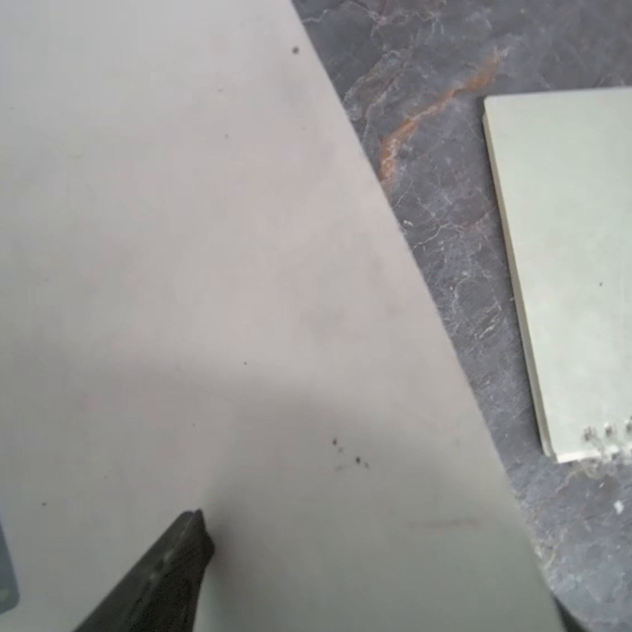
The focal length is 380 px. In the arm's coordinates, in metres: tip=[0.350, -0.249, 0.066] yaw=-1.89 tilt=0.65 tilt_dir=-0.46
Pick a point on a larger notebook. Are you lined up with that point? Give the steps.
Larger notebook: at (128, 260)
Going straight down, the gripper lands at: (310, 493)
Error right in the image ≈ -0.057 m
Error up in the image ≈ 0.071 m
Image right, in the arm's axes = (cos(yaw), sin(yaw)) = (cos(-1.89), sin(-1.89)) = (-0.314, -0.949)
Image up, in the arm's axes = (-sin(yaw), cos(yaw)) = (0.949, -0.314)
Move = error right * image right + error up * image up = -0.057 * (-0.314, -0.949) + 0.071 * (0.949, -0.314) = (0.085, 0.032) m
Target = tip + move = (0.350, -0.249) + (0.085, 0.032) = (0.435, -0.217) m
Distance to move = sqrt(0.085^2 + 0.032^2) = 0.091 m
Lined up (within 0.02 m)? 0.091 >= 0.02, so no
